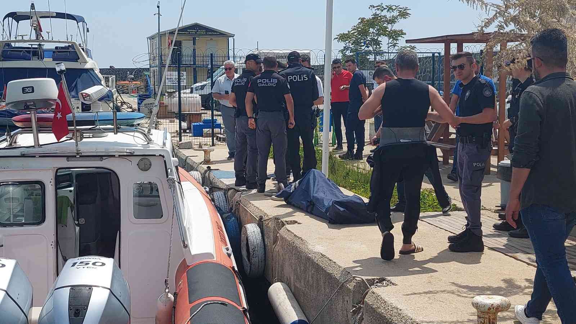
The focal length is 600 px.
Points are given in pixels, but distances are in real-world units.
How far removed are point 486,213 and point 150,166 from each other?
4.23 meters

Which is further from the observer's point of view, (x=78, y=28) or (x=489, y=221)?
(x=78, y=28)

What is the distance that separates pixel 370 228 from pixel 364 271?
1.60 metres

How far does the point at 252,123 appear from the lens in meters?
7.95

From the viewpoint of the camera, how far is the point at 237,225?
7.66 metres

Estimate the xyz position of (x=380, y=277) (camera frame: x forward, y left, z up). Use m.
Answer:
(4.55, -0.71, -0.88)

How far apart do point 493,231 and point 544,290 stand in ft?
8.75

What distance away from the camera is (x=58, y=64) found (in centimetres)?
428

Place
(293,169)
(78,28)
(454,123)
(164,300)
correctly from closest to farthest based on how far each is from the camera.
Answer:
(164,300)
(454,123)
(293,169)
(78,28)

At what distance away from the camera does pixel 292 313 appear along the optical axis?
16.9 ft

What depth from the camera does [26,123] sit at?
208 inches

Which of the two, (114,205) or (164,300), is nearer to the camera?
(164,300)

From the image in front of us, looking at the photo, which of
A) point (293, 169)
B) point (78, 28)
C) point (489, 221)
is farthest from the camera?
point (78, 28)

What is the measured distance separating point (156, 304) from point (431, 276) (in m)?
2.16

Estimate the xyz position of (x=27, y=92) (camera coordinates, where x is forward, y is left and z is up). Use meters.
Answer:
(4.49, 1.96, 0.52)

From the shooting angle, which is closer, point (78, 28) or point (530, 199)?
point (530, 199)

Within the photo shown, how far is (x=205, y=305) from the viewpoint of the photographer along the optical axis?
3.81 m

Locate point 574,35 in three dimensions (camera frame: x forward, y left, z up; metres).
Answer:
(4.25, -2.04, 0.90)

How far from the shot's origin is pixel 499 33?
4.76 metres

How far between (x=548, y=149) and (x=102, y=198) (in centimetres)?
378

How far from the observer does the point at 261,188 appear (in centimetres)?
827

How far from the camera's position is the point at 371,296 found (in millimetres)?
4207

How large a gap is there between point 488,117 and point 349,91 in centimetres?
637
